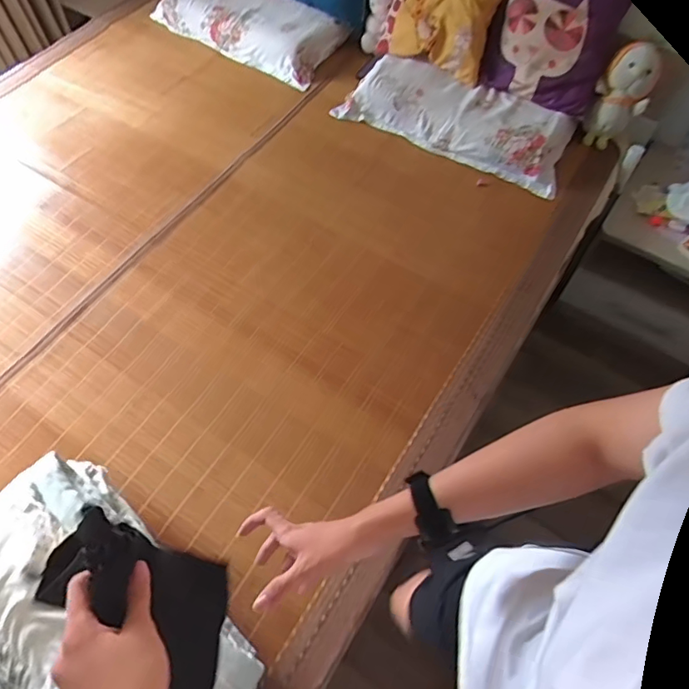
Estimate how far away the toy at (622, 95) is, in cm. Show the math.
Opposite edges: (644, 41), (598, 149)
Real span ~ 26.7 cm
Apparent span = sqrt((644 - 598)**2 + (149 - 41)**2) = 117 px
Focal length ~ 520 px
Distance from the camera = focal length * real span / apparent span = 520 * 26.7 / 117 = 118.7 cm
